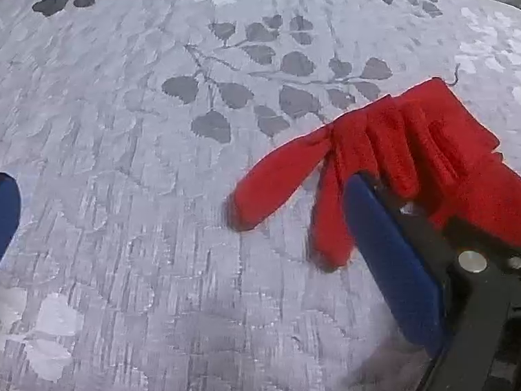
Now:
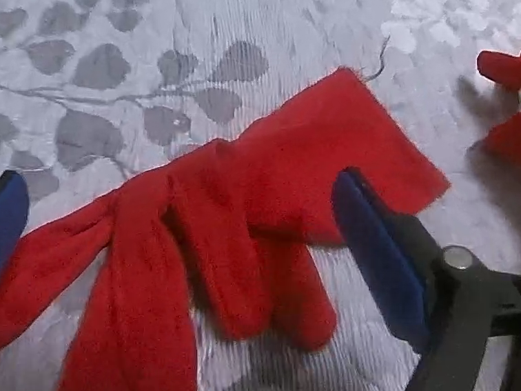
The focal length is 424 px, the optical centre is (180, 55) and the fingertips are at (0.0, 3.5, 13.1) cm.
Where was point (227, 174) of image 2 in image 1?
[395, 113]
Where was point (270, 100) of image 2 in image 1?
[396, 91]
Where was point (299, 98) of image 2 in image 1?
[413, 89]
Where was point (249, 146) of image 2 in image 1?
[400, 103]
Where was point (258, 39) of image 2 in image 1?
[383, 57]
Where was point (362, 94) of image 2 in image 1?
[448, 92]
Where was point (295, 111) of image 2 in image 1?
[413, 94]
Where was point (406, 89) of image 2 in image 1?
[471, 94]
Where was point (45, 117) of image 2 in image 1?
[270, 88]
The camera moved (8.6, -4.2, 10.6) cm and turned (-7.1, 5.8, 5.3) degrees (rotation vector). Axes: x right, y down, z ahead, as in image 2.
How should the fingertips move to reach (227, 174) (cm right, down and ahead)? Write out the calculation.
Same point in image 1: (395, 113)
Lens distortion: noticeable, but triangulation still works here
Corrected for the turn = (395, 113) rotated by (7.1, -5.8, -5.3) degrees = (344, 42)
Shift in y = 42 - 174 = -132 px
Pixels from centre = 42 - 55 = -13 px
Depth = (focal length × move down - pixels from centre × move ahead) / shift = (424 × (-4.2) - (-13) × 10.6) / (-132) = (-1780.8 - (-137.8)) / (-132) = -1643 / (-132) = 12.4 cm
Right of the camera = (x - centre x) × depth / focal length = (227 - 180) × 12.4 / 424 = 1.4 cm
Down from the camera = (y - centre y) × depth / focal length = (174 - 55) × 12.4 / 424 = 3.5 cm
From the fingertips = (right, down, depth) - fingertips = (1.4, 3.5, 12.4) - (0.0, 3.5, 13.1) = (1.4, 0.0, -0.7) cm
Between the fingers? yes
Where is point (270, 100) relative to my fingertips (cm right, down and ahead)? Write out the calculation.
Same point in image 1: (396, 91)
Lens distortion: noticeable, but triangulation still works here
Corrected for the turn = (396, 91) rotated by (7.1, -5.8, -5.3) degrees = (344, 21)
Shift in y = 21 - 100 = -79 px
Pixels from centre = 21 - 55 = -34 px
Depth = (focal length × move down - pixels from centre × move ahead) / shift = (424 × (-4.2) - (-34) × 10.6) / (-79) = (-1780.8 - (-360.4)) / (-79) = -1420.4 / (-79) = 18.0 cm
Right of the camera = (x - centre x) × depth / focal length = (270 - 180) × 18.0 / 424 = 3.8 cm
Down from the camera = (y - centre y) × depth / focal length = (100 - 55) × 18.0 / 424 = 1.9 cm
From the fingertips = (right, down, depth) - fingertips = (3.8, 1.9, 18.0) - (0.0, 3.5, 13.1) = (3.8, -1.6, 4.9) cm
Between the fingers? no
